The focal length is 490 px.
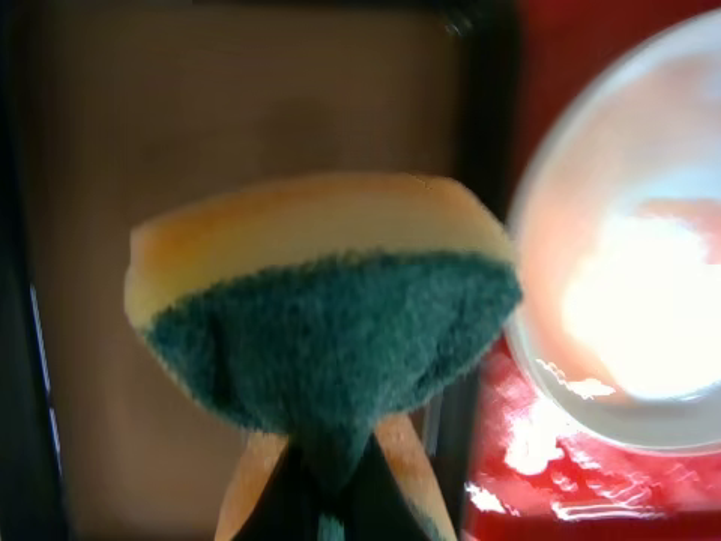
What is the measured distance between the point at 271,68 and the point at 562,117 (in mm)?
117

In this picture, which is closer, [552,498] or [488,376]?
[488,376]

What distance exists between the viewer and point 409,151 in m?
0.196

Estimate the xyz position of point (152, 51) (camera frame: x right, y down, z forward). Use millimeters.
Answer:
(-77, -80, 175)

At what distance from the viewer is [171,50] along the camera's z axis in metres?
0.176

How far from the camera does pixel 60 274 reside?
19.2cm

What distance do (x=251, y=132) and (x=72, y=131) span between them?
67 millimetres

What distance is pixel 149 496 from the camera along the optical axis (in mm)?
226

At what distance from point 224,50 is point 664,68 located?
0.172m

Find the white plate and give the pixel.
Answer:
(675, 256)

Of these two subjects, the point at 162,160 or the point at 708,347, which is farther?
the point at 708,347

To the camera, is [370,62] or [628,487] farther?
[628,487]

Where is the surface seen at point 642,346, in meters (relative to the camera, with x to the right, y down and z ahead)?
(0.132, 0.036, 0.234)

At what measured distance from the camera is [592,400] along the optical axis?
0.237m

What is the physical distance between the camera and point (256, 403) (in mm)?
78

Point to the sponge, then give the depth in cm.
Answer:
(323,307), 7.4 cm

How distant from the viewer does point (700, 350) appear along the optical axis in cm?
23.8

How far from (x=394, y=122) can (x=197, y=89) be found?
3.00 inches

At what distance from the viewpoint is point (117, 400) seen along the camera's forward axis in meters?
0.211
